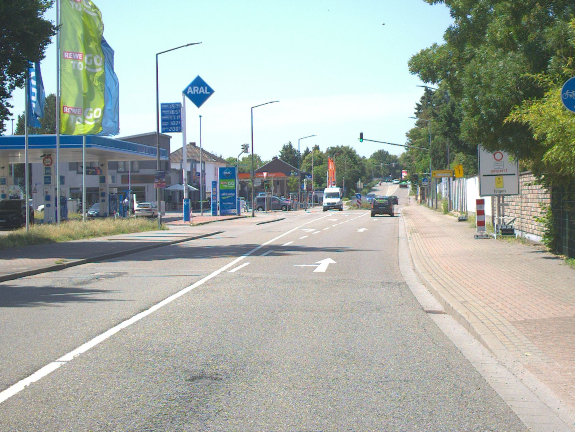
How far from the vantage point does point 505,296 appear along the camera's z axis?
1709 cm

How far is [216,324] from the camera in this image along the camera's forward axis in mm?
14839

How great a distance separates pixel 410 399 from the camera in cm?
942

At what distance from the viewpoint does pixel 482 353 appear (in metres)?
12.2

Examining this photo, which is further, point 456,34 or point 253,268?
point 456,34

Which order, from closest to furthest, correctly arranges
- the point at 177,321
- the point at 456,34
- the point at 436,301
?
the point at 177,321 → the point at 436,301 → the point at 456,34

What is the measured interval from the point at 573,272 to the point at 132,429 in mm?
13992

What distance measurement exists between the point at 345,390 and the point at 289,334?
389cm

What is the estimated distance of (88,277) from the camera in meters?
24.1

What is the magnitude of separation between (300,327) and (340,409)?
558 centimetres

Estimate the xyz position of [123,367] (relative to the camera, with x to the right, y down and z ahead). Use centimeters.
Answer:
(-149, 137, 1123)

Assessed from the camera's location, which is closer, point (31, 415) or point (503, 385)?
point (31, 415)

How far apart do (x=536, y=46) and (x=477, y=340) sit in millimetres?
12774

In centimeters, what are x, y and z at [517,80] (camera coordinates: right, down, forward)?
(466, -272, 2489)

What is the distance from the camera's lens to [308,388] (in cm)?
1000

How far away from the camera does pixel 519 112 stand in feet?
83.0

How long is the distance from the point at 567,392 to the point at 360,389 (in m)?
1.64

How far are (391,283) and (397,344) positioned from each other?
8.08 m

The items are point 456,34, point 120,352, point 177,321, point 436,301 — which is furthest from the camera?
point 456,34

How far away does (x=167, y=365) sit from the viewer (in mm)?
11290

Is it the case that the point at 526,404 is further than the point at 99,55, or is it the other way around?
the point at 99,55

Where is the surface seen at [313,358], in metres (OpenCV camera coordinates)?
(0.25, 1.35, 11.73)

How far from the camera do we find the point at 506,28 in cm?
2706
